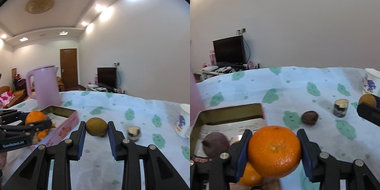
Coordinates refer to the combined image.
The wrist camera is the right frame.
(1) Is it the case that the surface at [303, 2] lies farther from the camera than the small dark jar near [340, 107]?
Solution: Yes
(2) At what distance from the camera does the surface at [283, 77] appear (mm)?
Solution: 414
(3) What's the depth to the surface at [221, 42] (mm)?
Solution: 1695
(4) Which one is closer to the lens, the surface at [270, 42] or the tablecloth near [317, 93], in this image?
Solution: tablecloth near [317, 93]
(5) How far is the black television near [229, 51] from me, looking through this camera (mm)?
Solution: 1714
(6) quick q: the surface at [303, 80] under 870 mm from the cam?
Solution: Yes
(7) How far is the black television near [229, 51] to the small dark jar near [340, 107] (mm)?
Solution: 1910
